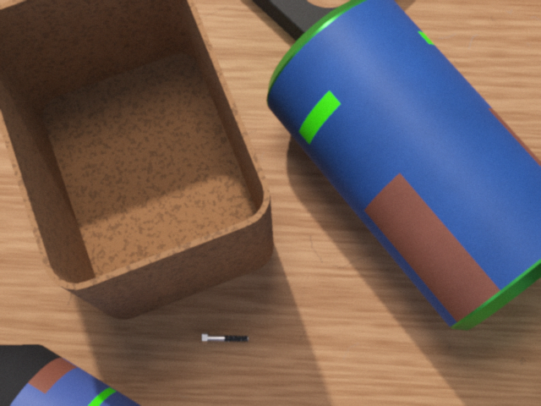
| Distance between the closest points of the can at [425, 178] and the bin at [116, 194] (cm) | 1.6 |
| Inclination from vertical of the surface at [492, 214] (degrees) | 81 |
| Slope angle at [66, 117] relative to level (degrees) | 0 |
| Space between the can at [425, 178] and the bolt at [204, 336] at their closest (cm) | 6.6 |
